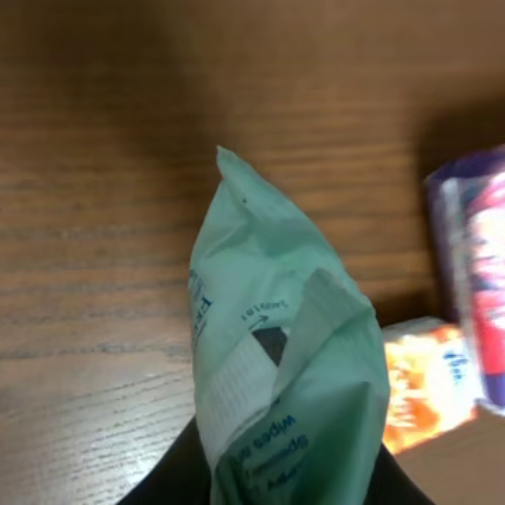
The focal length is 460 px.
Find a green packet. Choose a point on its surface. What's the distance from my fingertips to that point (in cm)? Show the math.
Where the fingertips would meet: pixel (269, 414), depth ≈ 9.5 cm
Green packet: pixel (288, 342), depth ≈ 6.7 cm
Forward = object depth - fingertip depth = 6.7 - 9.5 = -2.8 cm
Right of the fingertips ≈ 0.3 cm
Down from the fingertips ≈ -2.1 cm
Straight-line distance = sqrt(forward^2 + right^2 + down^2) = sqrt((-2.8)^2 + 0.3^2 + (-2.1)^2) = 3.5 cm
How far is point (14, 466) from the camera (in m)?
0.186
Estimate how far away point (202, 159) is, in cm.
19.9
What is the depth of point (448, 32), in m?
0.235
